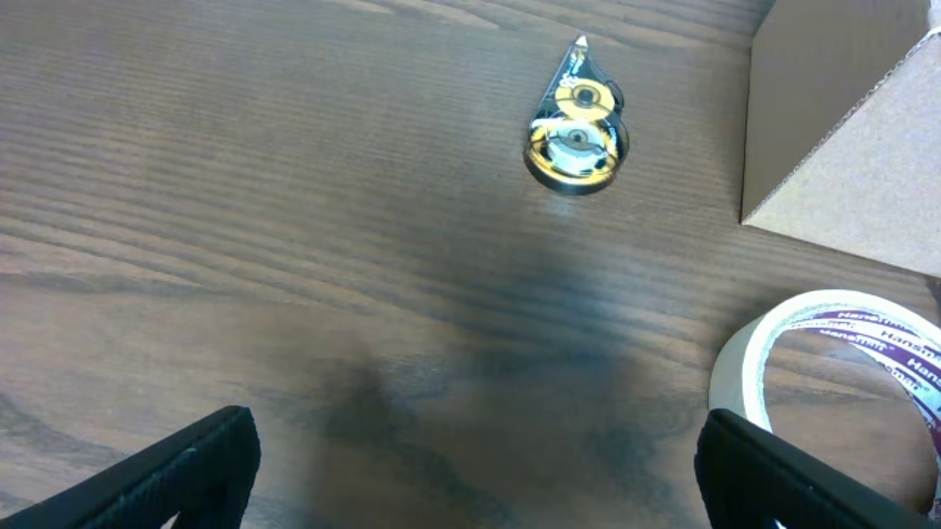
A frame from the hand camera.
The side offset from the fingertips to the white tape roll works out to 141 millimeters to the right.
Projected onto the approach axis, the distance from the fingertips to the white tape roll comes to 78 millimeters.
